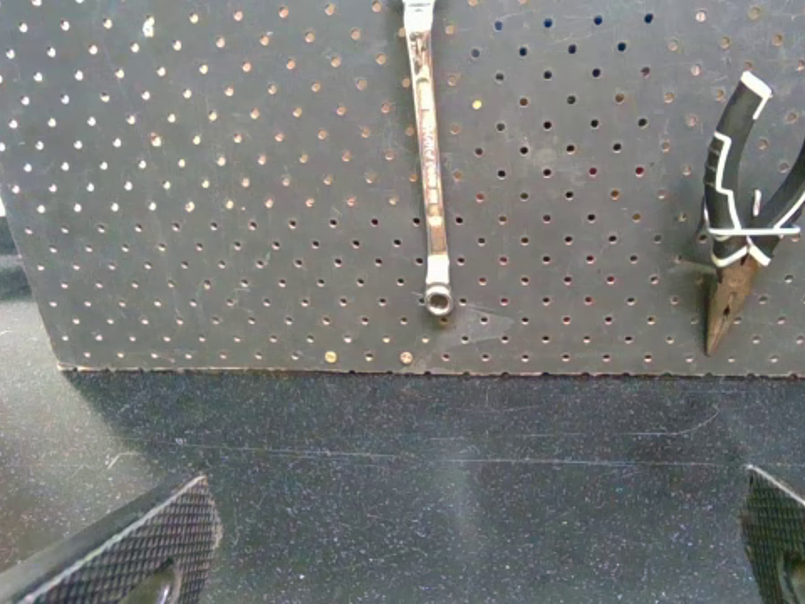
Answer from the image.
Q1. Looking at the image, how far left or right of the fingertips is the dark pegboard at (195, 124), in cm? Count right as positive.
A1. -17.7

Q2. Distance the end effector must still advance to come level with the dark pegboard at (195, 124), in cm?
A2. 25.4

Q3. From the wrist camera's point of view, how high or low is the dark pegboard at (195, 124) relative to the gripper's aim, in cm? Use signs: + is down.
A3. -2.5

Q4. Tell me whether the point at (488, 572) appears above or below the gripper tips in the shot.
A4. below

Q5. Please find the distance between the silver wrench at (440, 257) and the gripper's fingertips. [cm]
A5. 24.8

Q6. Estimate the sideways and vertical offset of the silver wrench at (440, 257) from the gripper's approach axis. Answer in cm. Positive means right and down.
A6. [-3.1, 5.1]

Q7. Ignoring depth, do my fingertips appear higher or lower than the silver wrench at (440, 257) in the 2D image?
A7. lower

